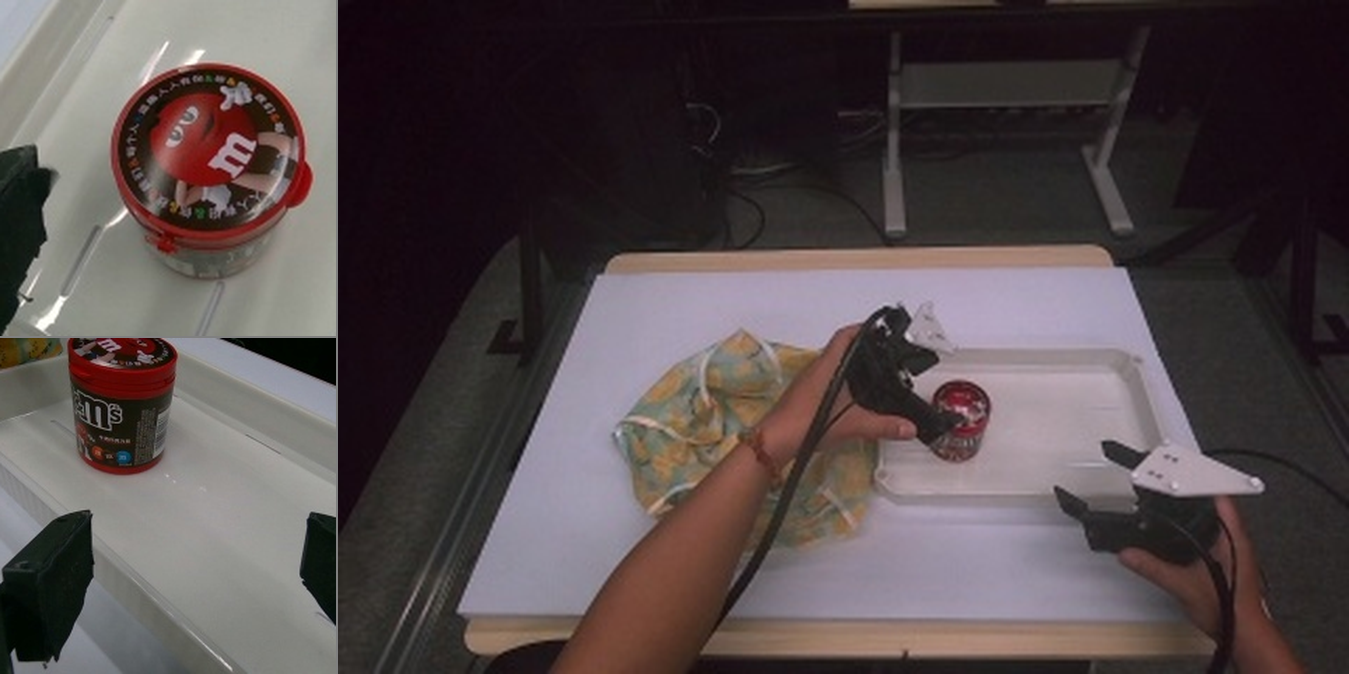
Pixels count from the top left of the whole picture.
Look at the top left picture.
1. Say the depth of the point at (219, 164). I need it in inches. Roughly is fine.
6
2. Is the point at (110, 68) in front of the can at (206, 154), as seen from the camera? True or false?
false
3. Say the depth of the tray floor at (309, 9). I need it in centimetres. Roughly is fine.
26
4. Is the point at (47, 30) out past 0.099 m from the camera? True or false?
true
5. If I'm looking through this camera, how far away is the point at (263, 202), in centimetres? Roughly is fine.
14
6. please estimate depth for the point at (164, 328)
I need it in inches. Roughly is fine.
8
